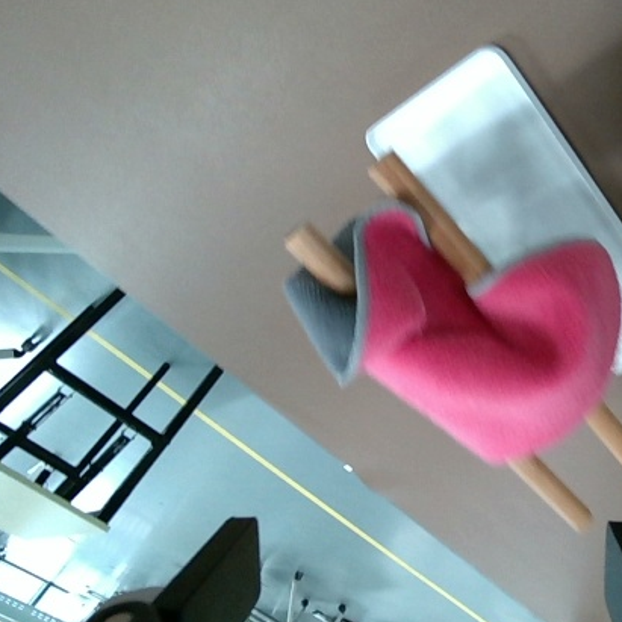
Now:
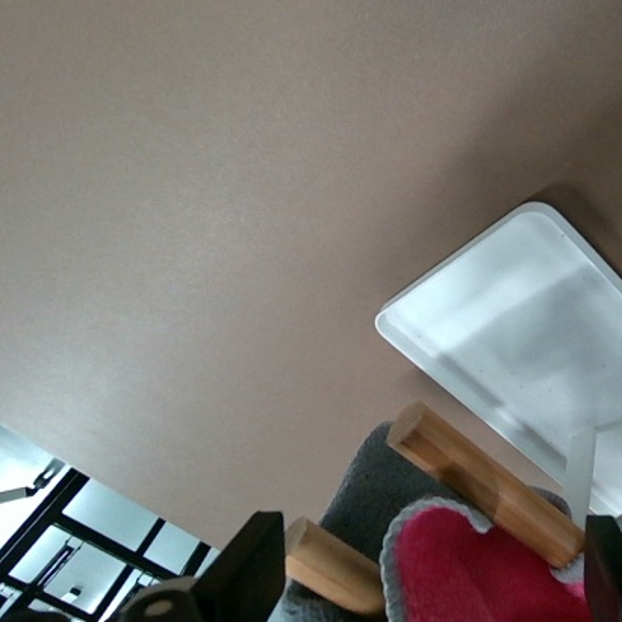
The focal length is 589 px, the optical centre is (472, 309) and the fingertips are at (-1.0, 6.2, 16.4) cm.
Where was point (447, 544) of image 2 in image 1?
[397, 239]
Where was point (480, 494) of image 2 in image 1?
[423, 215]
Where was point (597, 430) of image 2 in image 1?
[526, 249]
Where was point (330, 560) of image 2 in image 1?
[321, 248]
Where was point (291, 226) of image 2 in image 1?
[308, 51]
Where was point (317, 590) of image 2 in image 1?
[311, 269]
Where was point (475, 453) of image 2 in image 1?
[424, 190]
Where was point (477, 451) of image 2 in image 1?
[425, 190]
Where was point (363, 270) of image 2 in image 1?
[361, 94]
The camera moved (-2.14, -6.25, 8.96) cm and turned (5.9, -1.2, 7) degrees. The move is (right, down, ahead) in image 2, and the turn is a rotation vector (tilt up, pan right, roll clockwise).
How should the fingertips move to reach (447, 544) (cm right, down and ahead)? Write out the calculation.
In image 1: (397, 239)
Lens distortion: small
With the camera's turn undone = (397, 239) rotated by (-5.9, 1.2, -7) degrees = (406, 309)
Disparity in y = 309 - 544 = -235 px
Pixels from centre = 309 - 309 = 0 px
Depth = (focal length * move down - pixels from centre * move ahead) / disparity = (589 * (-6.25) - 0 * 8.96) / (-235) = (-3681.25 - 0) / (-235) = -3681.25 / (-235) = 15.7 cm
Right of the camera = (x - centre x) * depth / focal length = (447 - 472) * 15.7 / 589 = -0.7 cm
Down from the camera = (y - centre y) * depth / focal length = (544 - 309) * 15.7 / 589 = 6.3 cm
From the fingertips = (right, down, depth) - fingertips = (-0.7, 6.3, 15.7) - (-1.0, 6.2, 16.4) = (0.3, 0.1, -0.7) cm
Between the fingers? yes
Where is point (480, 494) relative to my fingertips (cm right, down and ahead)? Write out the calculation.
In image 1: (423, 215)
Lens distortion: small
With the camera's turn undone = (423, 215) rotated by (-5.9, 1.2, -7) degrees = (429, 282)
Disparity in y = 282 - 494 = -212 px
Pixels from centre = 282 - 309 = -27 px
Depth = (focal length * move down - pixels from centre * move ahead) / disparity = (589 * (-6.25) - (-27) * 8.96) / (-212) = (-3681.25 - (-241.92)) / (-212) = -3439.33 / (-212) = 16.2 cm
Right of the camera = (x - centre x) * depth / focal length = (480 - 472) * 16.2 / 589 = 0.2 cm
Down from the camera = (y - centre y) * depth / focal length = (494 - 309) * 16.2 / 589 = 5.1 cm
From the fingertips = (right, down, depth) - fingertips = (0.2, 5.1, 16.2) - (-1.0, 6.2, 16.4) = (1.2, -1.1, -0.2) cm
Between the fingers? maybe
